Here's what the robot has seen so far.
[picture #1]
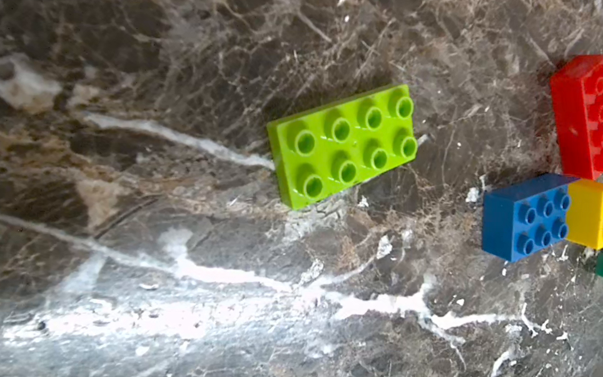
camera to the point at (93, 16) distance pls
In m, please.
0.123 metres

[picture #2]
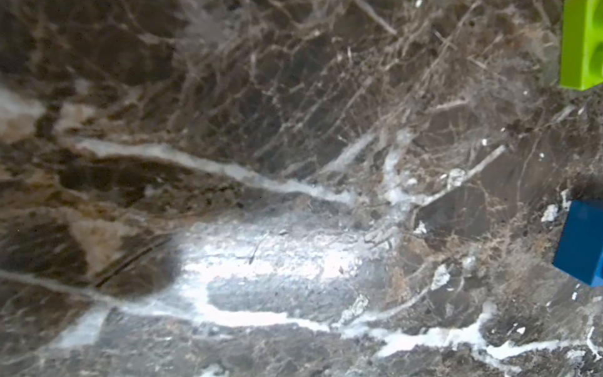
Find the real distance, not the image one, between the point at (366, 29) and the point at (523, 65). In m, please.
0.070 metres

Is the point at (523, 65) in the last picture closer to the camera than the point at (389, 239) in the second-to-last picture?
yes

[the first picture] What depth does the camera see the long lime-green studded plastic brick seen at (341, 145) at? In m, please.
0.164 metres

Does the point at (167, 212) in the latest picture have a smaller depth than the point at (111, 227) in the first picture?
yes

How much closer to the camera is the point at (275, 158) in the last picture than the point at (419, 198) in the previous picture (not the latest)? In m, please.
0.084 metres

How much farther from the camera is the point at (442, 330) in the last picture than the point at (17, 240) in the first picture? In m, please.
0.054 metres

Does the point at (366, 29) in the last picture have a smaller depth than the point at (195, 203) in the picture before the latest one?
yes

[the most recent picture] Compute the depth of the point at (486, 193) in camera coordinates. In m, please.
0.165 metres

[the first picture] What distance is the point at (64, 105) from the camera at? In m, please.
0.124 metres

